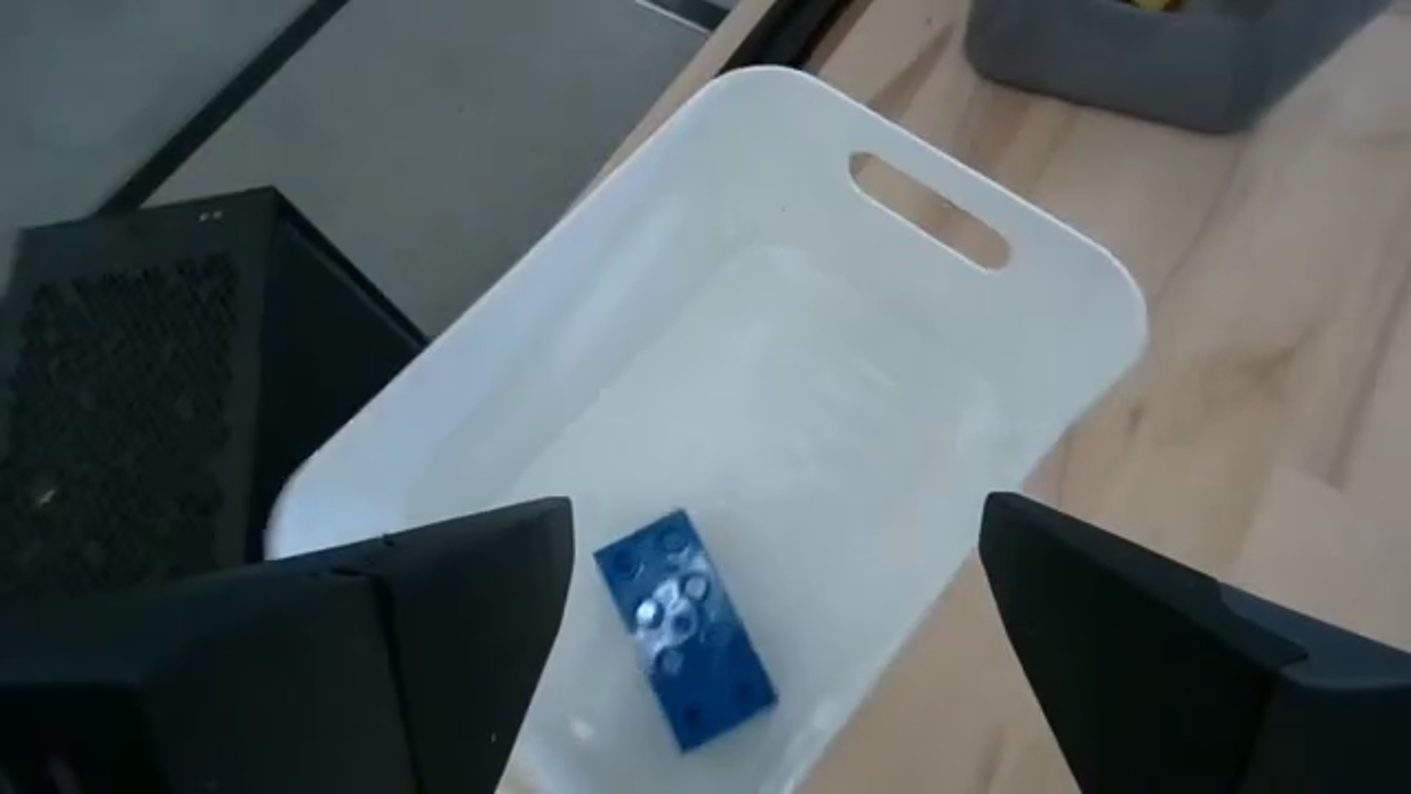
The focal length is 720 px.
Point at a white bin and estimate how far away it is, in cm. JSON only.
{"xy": [1059, 243], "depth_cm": 18.5}
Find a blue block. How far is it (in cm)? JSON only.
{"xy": [686, 629], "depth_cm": 21.7}
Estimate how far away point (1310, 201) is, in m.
0.27
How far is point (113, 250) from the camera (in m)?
0.67
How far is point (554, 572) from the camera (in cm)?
9.7
